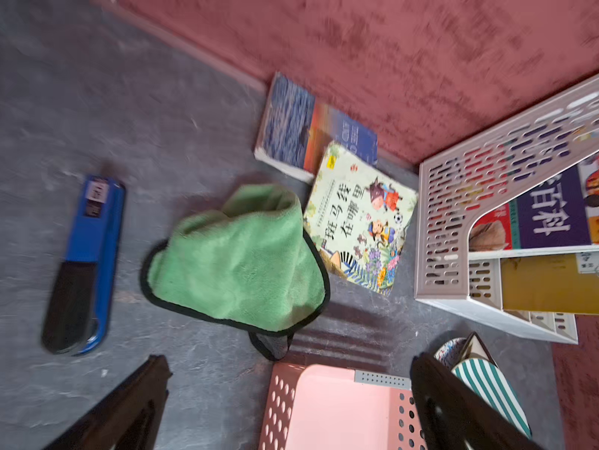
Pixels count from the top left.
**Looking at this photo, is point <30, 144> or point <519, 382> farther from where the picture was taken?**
point <519, 382>

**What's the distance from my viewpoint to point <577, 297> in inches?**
13.2

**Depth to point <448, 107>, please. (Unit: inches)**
15.8

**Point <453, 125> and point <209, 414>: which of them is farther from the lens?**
point <453, 125>

